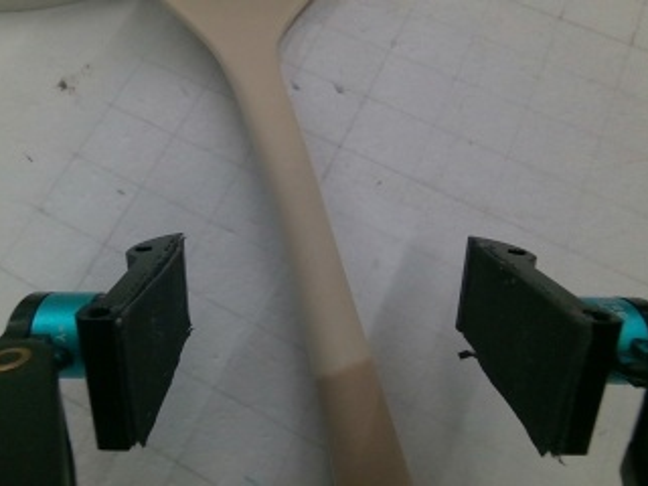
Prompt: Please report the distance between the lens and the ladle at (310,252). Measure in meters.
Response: roughly 0.126 m

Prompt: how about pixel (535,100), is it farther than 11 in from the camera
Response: no

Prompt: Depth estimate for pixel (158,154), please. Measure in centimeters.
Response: roughly 13.1 cm

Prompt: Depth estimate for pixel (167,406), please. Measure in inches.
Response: roughly 4.4 in

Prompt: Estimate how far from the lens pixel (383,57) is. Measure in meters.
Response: roughly 0.148 m

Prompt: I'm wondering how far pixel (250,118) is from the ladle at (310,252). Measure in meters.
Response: roughly 0.047 m

